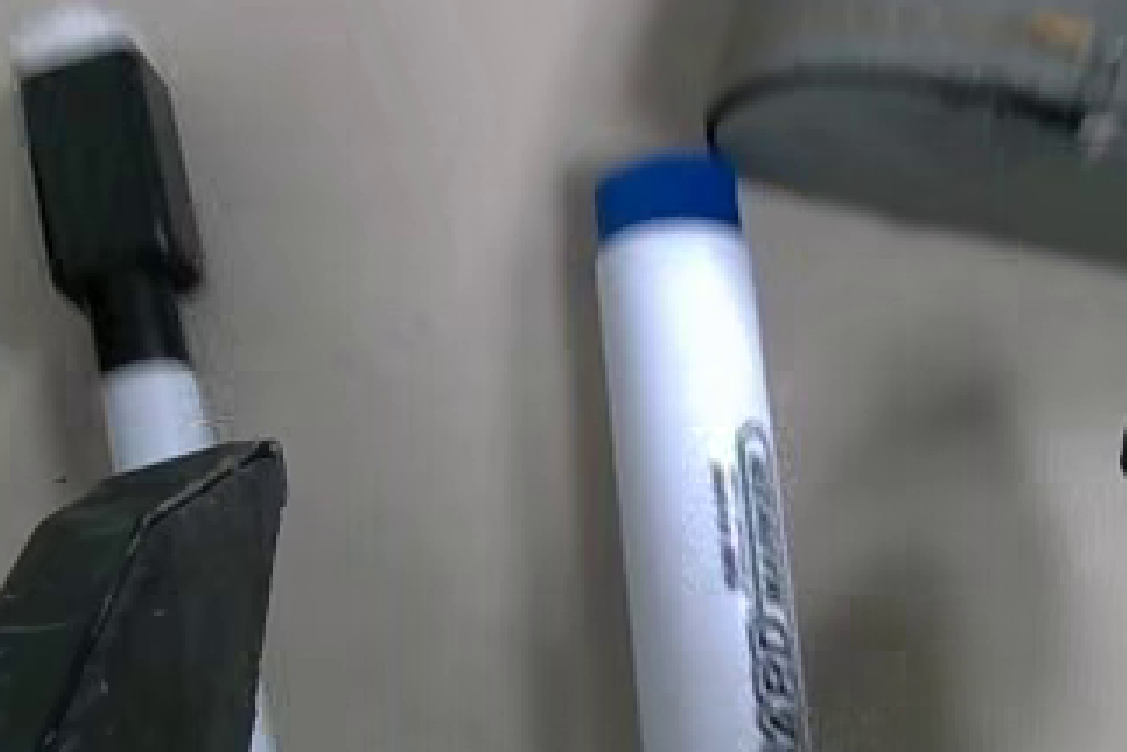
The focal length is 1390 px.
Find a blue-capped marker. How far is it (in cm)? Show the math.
Pixel: (712, 669)
Edge pixels: (633, 643), (797, 626)
Apparent size = √((797 - 633)² + (643 - 626)²) = 165 px
Physical size ≈ 1.3 cm
Depth = focal length × physical size / apparent size = 1390 × 1.3 / 165 = 11.0 cm
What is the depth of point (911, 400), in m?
0.123
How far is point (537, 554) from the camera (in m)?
0.124
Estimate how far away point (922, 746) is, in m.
0.116
